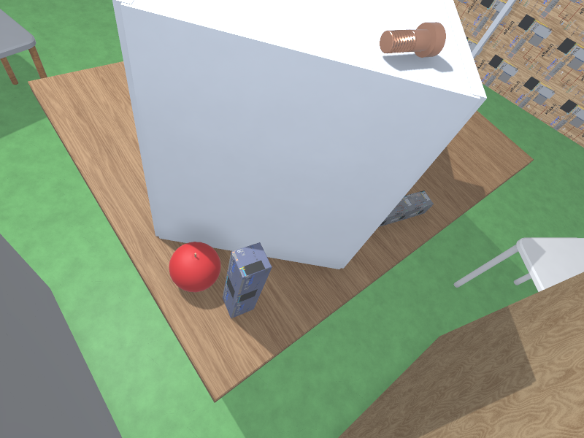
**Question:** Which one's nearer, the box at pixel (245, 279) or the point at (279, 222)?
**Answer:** That would be the box at pixel (245, 279).

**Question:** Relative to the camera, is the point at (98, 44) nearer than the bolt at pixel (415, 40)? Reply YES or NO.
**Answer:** NO.

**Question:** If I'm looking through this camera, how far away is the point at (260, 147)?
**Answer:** 42.5 centimeters, roughly.

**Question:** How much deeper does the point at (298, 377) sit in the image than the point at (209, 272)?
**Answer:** 87.3 centimeters farther.

